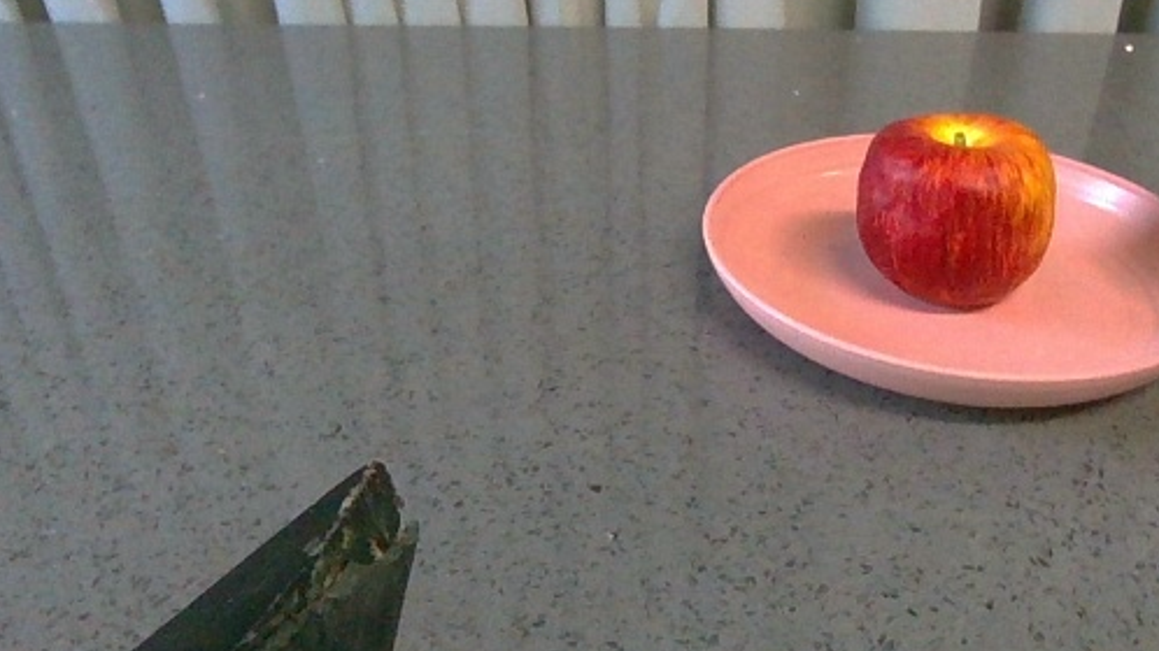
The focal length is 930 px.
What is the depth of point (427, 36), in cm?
68.6
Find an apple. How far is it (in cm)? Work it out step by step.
Pixel: (955, 208)
Edges: (857, 210), (1053, 210)
Span in pixels = 1053 - 857 = 196 px
True span ≈ 6.7 cm
Distance from the camera = focal length · true span / span in pixels = 930 · 6.7 / 196 = 31.8 cm
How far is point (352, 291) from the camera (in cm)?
36.7
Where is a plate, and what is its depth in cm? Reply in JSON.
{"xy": [1132, 291], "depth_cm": 35.7}
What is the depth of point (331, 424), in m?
0.295
